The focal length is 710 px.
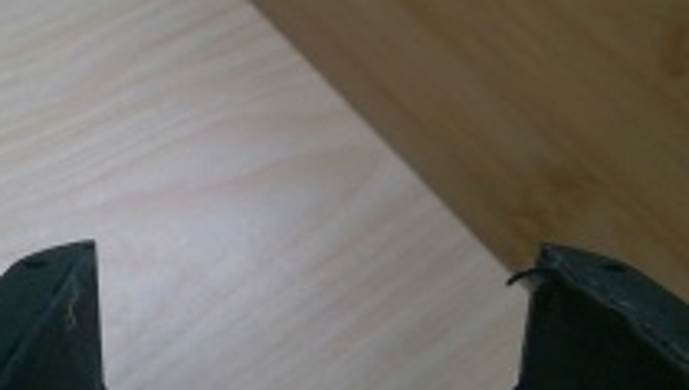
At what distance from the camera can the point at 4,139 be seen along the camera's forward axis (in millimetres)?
166

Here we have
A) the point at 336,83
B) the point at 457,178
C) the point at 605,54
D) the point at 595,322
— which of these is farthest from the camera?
the point at 336,83

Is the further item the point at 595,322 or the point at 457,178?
the point at 457,178

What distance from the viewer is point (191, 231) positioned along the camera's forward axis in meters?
0.159

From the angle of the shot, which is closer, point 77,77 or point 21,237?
point 21,237

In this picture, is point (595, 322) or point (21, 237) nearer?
point (595, 322)

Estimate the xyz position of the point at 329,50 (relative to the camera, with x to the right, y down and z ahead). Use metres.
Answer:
(-0.004, -0.036, 0.185)

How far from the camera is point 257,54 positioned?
0.642 feet

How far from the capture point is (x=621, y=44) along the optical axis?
0.394ft

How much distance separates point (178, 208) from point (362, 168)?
0.046m

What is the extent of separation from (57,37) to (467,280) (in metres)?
0.124

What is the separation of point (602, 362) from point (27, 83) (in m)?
0.152

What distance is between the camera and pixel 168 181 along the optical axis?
166mm

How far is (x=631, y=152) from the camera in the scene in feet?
0.415

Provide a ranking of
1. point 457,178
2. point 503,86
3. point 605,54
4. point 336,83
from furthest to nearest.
point 336,83, point 457,178, point 503,86, point 605,54

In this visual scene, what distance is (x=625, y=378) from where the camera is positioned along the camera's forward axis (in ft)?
0.265

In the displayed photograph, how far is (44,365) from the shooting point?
0.243 ft

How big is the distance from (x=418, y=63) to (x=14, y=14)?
11.2 centimetres

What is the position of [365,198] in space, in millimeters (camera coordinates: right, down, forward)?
(5, 1, 172)

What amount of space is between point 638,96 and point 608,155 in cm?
1.3

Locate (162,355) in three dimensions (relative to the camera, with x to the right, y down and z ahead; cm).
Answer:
(-3.7, 3.3, 14.0)

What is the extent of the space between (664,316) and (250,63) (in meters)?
0.135

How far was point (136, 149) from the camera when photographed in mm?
170
